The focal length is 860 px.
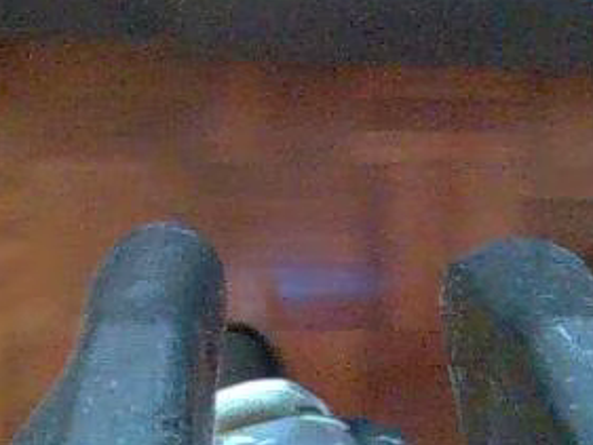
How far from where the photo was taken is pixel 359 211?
67.6 centimetres

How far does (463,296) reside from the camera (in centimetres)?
9.6

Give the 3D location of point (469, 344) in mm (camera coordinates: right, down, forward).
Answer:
(19, 14, 95)

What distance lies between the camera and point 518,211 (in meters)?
0.68

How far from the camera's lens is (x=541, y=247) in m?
0.09

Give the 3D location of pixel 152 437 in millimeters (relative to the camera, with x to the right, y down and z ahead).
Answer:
(-11, 16, 61)

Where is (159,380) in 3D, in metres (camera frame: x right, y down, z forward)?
(-0.011, 0.012, 0.066)

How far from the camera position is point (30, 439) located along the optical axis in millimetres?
63

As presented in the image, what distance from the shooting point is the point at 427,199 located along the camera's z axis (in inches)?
26.63

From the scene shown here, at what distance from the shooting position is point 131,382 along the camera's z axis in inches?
2.58

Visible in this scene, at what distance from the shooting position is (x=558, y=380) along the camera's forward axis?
2.75 inches

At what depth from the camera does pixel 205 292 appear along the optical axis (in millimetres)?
85
